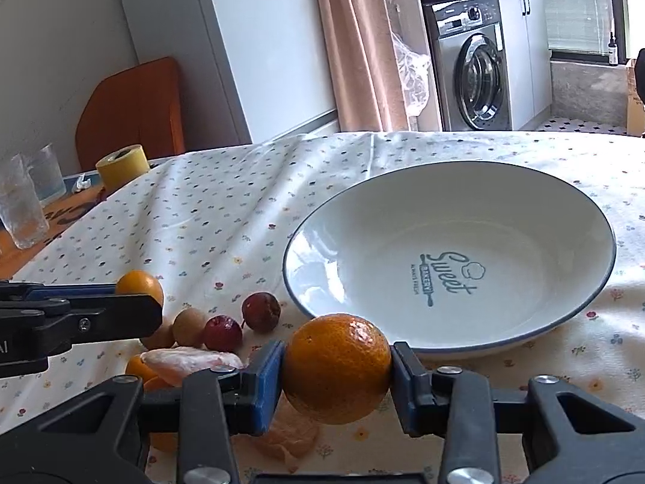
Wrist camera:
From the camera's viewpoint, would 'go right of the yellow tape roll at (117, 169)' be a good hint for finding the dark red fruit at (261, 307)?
Yes.

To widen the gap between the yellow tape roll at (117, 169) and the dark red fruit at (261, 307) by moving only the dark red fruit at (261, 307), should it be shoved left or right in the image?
Right.

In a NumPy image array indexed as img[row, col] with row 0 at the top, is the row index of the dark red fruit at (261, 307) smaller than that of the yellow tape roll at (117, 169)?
No.

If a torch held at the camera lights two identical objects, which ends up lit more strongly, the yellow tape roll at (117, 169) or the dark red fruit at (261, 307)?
The dark red fruit.

